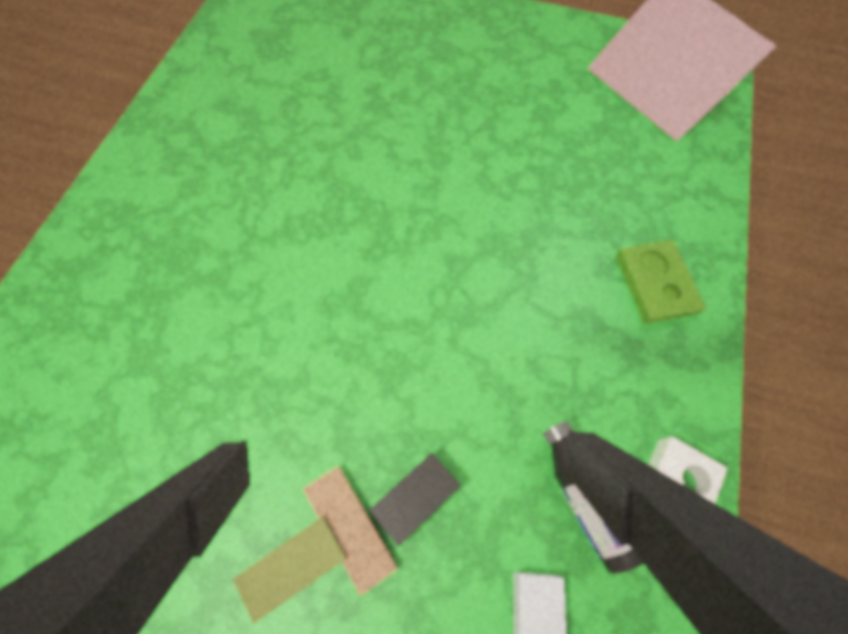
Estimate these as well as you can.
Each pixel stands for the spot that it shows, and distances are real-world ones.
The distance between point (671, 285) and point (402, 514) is 417 mm.
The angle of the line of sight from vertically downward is 24 degrees.
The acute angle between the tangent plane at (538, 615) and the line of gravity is 90 degrees.
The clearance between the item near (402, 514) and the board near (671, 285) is 297 mm.
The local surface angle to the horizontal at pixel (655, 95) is 40 degrees.
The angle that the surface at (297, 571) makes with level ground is 10 degrees.
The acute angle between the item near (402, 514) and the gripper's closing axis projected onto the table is 40 degrees.
